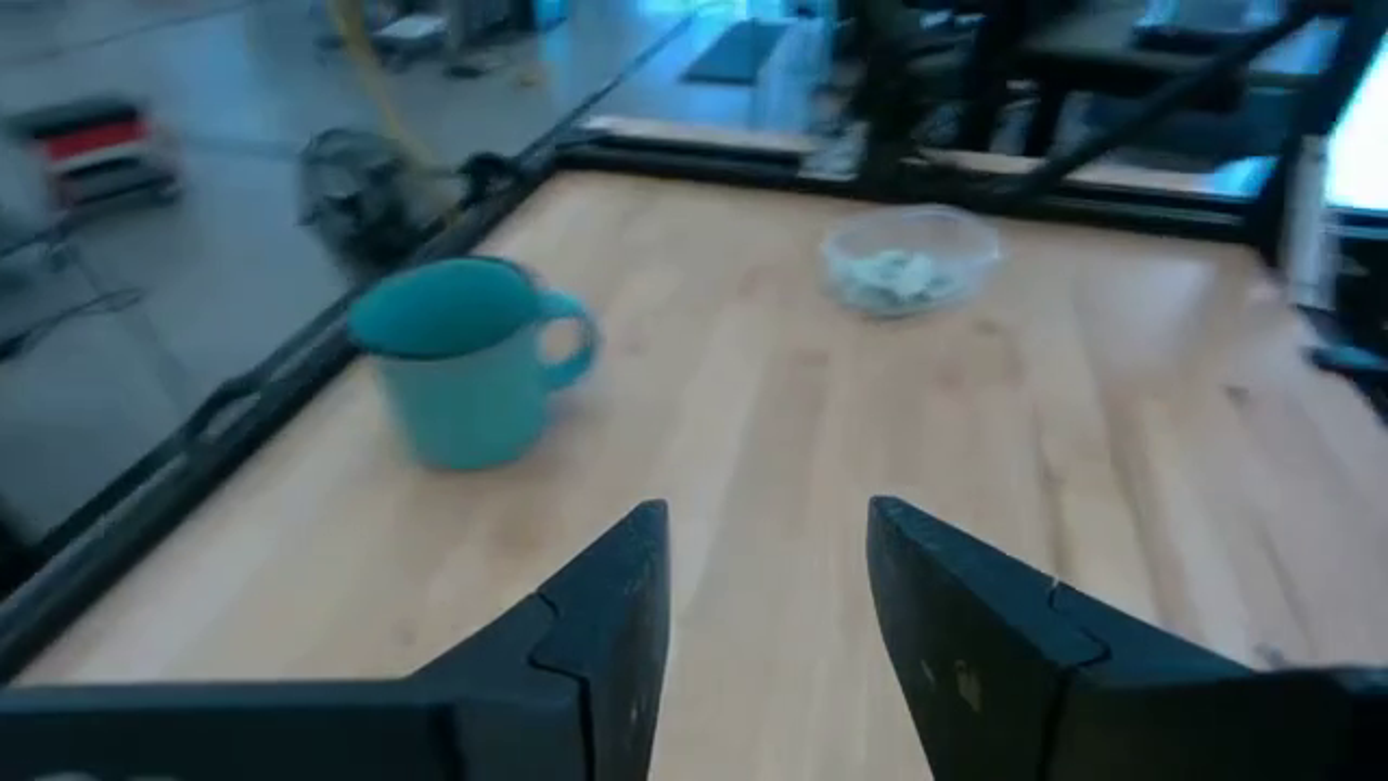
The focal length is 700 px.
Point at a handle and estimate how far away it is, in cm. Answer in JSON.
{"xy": [560, 306], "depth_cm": 44.5}
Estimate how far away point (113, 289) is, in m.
2.09
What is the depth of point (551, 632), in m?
0.07
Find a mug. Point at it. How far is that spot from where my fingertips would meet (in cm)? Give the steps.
Where the fingertips would meet: pixel (764, 519), depth: about 11.0 cm
Mug: pixel (450, 317), depth: about 45.9 cm
Ahead = object depth - fingertip depth = 45.9 - 11.0 = 34.9 cm
Right of the fingertips: about -17.4 cm
Down from the fingertips: about -7.1 cm
Distance = sqrt(ahead^2 + right^2 + down^2) = sqrt(34.9^2 + (-17.4)^2 + (-7.1)^2) = 39.6 cm
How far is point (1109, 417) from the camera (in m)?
0.49
